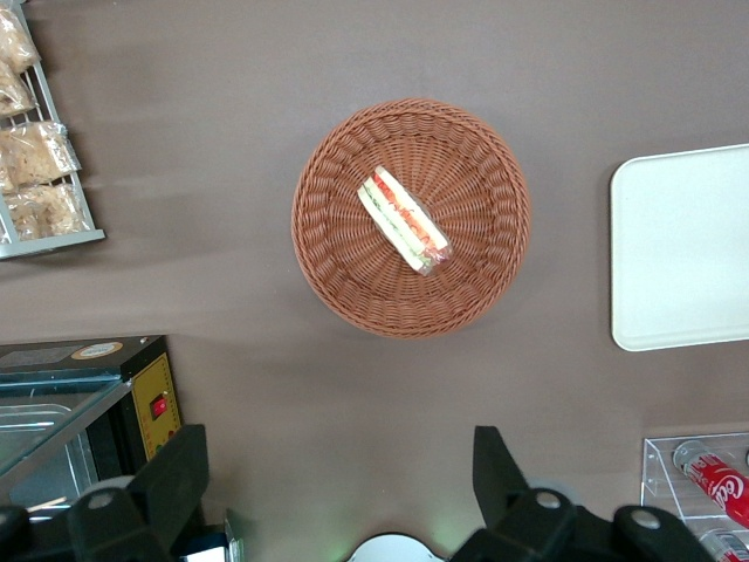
> Which object is physically narrower, the basket at (x=339, y=269) or the sandwich?
A. the basket B. the sandwich
B
> The basket at (x=339, y=269) stays where it is. Does the tray at (x=679, y=259) need to be moved left or right to reach it?
A. left B. right
A
> To reach the tray at (x=679, y=259), which way would the sandwich need to slide across the image, right or left?
A. right B. left
A
